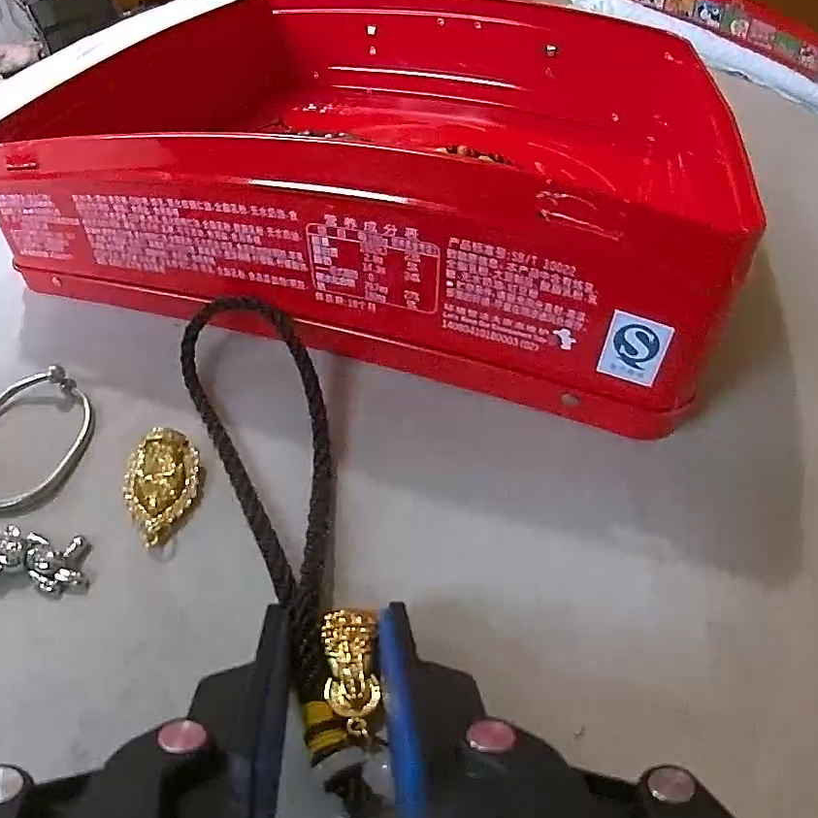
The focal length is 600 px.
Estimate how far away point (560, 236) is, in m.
0.111
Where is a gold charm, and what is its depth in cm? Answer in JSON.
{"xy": [353, 661], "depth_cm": 11.2}
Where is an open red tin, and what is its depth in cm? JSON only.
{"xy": [430, 273], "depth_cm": 13.3}
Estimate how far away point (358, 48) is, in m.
0.277
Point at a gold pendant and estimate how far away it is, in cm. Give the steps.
Location: (159, 482)
Opposite edges: (132, 520), (191, 442)
Apparent size = sqrt((191 - 132)^2 + (520 - 442)^2) = 98 px
True size: about 2.5 cm
Depth = focal length * true size / apparent size = 600 * 2.5 / 98 = 15.3 cm
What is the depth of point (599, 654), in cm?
11.5
